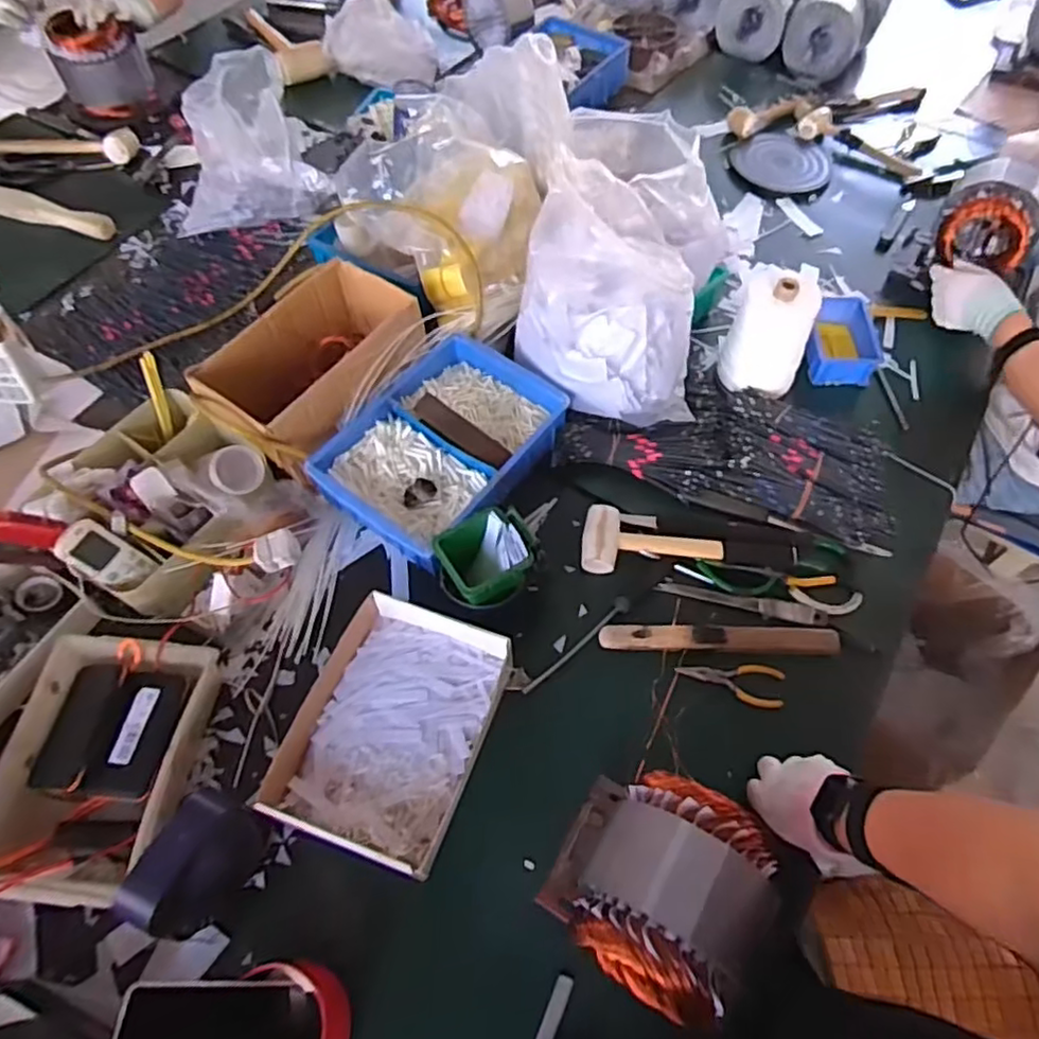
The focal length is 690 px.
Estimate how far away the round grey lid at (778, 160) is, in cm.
132.5
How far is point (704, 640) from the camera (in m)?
0.801
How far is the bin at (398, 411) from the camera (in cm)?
87.5
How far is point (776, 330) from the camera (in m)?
0.922
